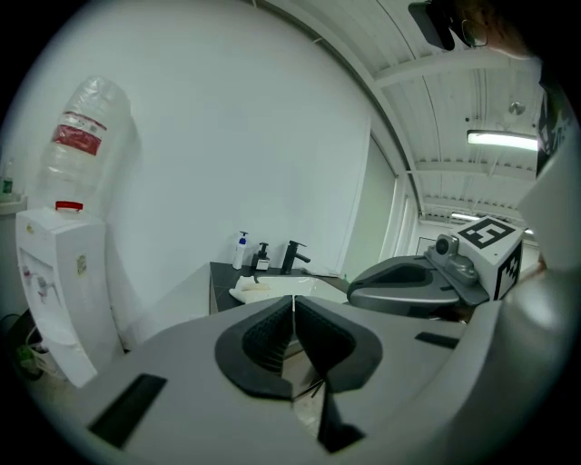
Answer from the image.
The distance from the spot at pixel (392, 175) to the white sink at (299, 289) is 261.7cm.
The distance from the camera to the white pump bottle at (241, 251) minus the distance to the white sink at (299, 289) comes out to -14.5cm.
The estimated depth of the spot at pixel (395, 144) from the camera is 162.6cm.
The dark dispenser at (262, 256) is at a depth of 65.8cm.
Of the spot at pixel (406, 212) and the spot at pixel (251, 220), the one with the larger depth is the spot at pixel (406, 212).
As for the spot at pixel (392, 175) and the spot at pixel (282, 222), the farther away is the spot at pixel (392, 175).
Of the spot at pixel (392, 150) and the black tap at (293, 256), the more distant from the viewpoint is the spot at pixel (392, 150).
